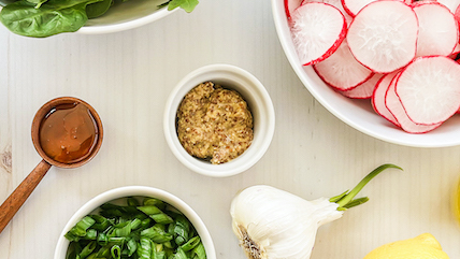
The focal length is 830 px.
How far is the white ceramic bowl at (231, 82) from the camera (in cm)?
49.0
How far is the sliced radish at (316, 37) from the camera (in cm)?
46.8
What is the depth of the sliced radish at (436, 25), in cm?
46.4
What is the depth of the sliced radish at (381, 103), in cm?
47.7
